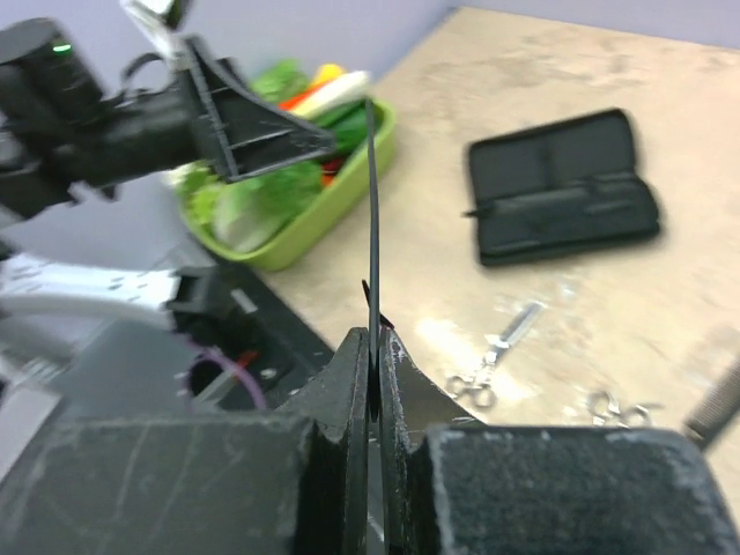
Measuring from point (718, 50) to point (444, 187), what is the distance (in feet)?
1.44

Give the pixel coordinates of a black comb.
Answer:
(374, 208)

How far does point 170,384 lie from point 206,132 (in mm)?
481

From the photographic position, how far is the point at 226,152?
0.32m

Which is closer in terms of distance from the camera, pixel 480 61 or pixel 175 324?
pixel 175 324

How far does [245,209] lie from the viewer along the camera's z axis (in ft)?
2.05

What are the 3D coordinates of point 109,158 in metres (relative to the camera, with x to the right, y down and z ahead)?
(-0.211, -0.098, 0.352)

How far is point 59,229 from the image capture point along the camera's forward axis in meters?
0.71

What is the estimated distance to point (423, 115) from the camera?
2.657 ft

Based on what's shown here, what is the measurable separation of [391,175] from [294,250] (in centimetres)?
20.7

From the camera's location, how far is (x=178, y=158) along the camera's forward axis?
36.4cm

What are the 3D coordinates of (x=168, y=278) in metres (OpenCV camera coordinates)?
(-0.259, -0.008, 0.555)

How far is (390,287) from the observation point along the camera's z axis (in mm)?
638

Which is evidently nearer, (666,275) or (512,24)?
(666,275)

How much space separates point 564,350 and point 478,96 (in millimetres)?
487

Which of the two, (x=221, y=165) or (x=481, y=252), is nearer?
(x=221, y=165)

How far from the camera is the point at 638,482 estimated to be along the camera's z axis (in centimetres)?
3.1

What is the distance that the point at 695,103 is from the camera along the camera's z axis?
0.62m
